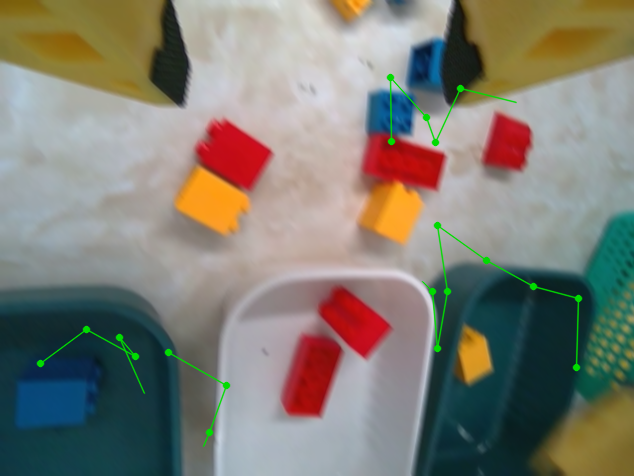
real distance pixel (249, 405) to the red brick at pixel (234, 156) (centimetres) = 21.0
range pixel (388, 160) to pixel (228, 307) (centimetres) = 16.5
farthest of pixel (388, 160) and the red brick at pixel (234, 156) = pixel (388, 160)
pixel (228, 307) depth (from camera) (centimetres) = 26.8
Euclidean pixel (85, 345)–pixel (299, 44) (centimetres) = 26.7
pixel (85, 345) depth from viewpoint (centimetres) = 27.6
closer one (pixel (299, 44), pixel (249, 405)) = pixel (299, 44)
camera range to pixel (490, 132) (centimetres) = 36.0
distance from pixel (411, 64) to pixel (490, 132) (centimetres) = 10.4
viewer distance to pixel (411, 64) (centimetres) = 31.7
